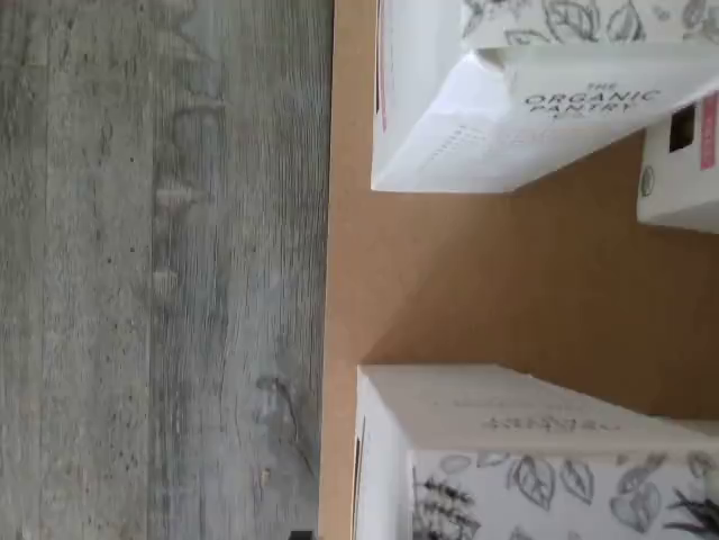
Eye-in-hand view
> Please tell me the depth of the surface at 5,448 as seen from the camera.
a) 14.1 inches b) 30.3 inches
a)
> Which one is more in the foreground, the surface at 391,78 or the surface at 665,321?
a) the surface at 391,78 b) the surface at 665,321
a)
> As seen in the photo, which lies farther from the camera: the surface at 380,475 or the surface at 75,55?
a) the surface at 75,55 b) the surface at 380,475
a)
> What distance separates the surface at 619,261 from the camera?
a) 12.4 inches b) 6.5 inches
a)
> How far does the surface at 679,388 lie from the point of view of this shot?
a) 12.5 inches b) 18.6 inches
a)
